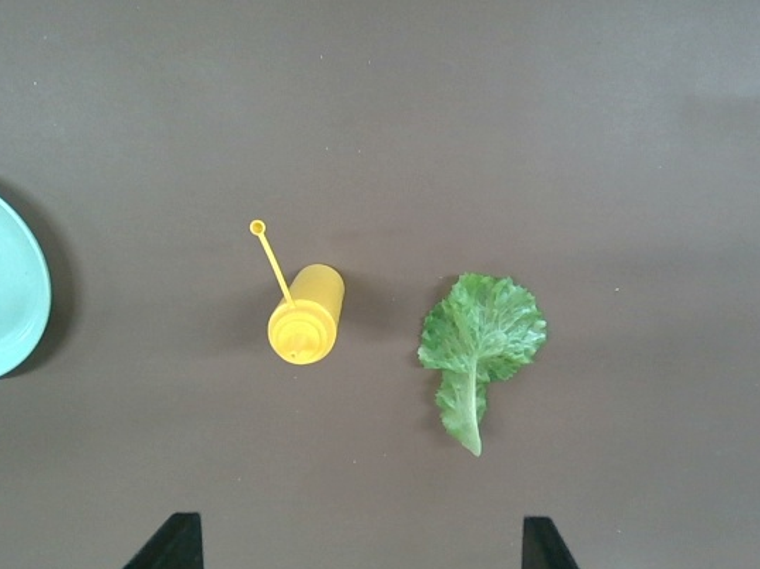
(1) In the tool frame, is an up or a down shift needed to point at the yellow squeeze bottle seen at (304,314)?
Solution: Up
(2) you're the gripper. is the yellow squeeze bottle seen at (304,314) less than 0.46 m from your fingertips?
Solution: Yep
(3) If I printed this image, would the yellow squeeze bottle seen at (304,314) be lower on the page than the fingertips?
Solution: Nope
